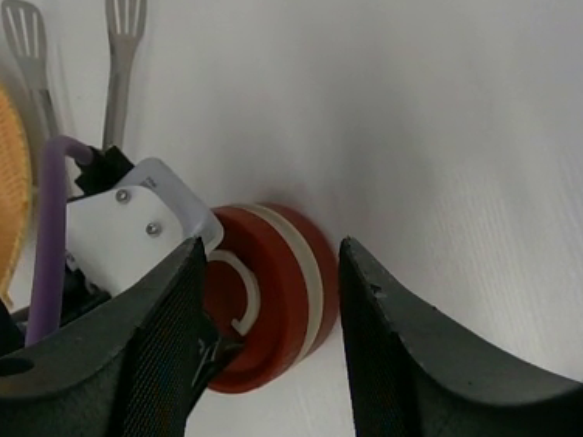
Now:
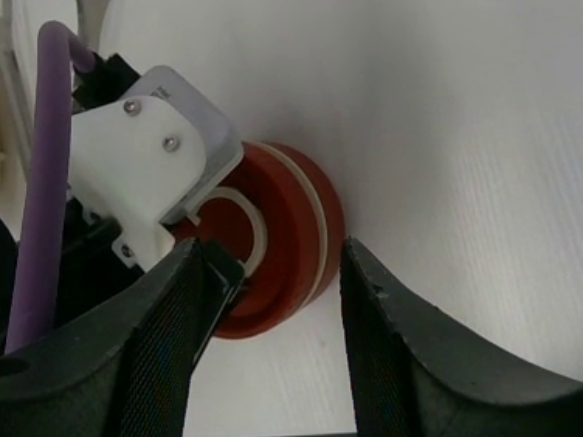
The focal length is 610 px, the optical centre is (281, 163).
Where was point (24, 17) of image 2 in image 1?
[58, 59]
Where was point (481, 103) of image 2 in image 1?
[491, 133]
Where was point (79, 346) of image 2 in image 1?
on the gripper
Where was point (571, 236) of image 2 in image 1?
[580, 258]
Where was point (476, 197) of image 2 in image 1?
[489, 222]
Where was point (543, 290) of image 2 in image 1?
[555, 310]
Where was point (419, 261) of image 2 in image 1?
[435, 284]
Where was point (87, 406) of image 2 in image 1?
on the gripper
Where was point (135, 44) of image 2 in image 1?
[164, 82]
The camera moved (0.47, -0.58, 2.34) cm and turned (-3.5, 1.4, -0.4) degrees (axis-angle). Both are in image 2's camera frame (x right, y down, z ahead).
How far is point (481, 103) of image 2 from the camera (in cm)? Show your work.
Match in image 1: (491, 133)
Lens distortion: small
With the camera's turn undone = (491, 133) rotated by (3.5, -1.4, 0.4) degrees = (476, 97)
Disparity in y = 97 - 103 = -6 px, too small to triangulate
Depth ≈ 34.6 cm
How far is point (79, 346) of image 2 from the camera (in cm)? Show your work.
Match in image 1: it moves with the camera, so can't triangulate
Depth ≈ 8.3 cm
